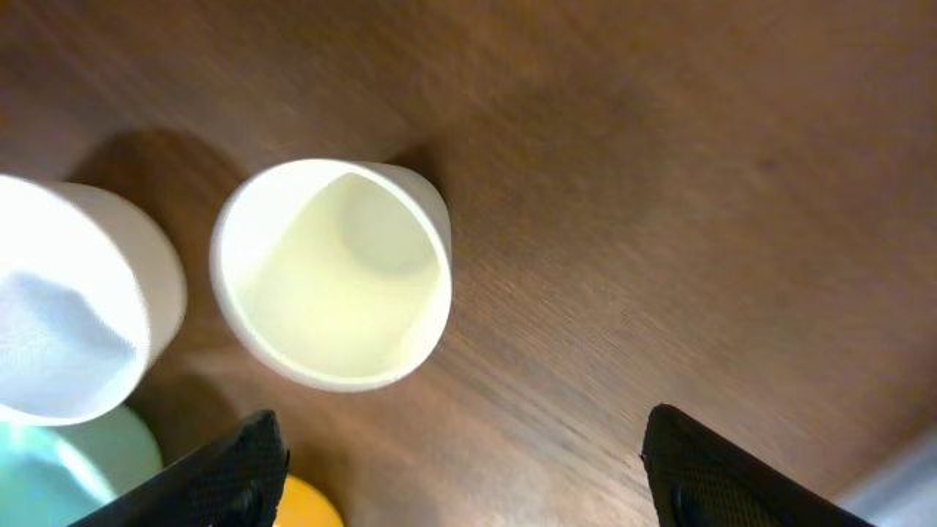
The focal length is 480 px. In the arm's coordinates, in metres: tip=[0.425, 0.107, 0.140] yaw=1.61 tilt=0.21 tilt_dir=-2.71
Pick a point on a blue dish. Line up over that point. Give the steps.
Blue dish: pixel (92, 451)
Where the gripper would land: (493, 254)
Offset right in the picture ≈ -0.201 m
Offset up in the picture ≈ -0.101 m
Picture right, in the arm's axes = (cos(yaw), sin(yaw)) = (cos(1.61), sin(1.61)) = (-0.039, 0.999)
Picture up, in the arm's axes = (-sin(yaw), cos(yaw)) = (-0.999, -0.039)
Move = offset right * picture right + offset up * picture up = -0.201 * (-0.039, 0.999) + (-0.101) * (-0.999, -0.039) = (0.109, -0.197) m
New position = tip + move = (0.425, 0.107) + (0.109, -0.197) = (0.534, -0.090) m
Distance to move = sqrt(0.109^2 + (-0.197)^2) = 0.225 m
Lined up before moving (within 0.02 m)? 0.225 >= 0.02, so no
